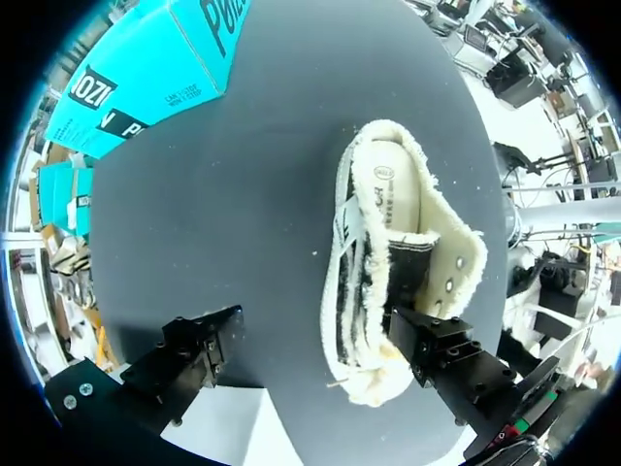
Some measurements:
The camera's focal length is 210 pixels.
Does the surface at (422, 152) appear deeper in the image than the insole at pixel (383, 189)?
yes

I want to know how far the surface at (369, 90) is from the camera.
approximately 0.195 m

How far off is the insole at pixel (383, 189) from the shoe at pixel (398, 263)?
approximately 0.071 m

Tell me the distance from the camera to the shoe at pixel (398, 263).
approximately 0.129 m

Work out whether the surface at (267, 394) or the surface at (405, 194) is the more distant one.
the surface at (267, 394)

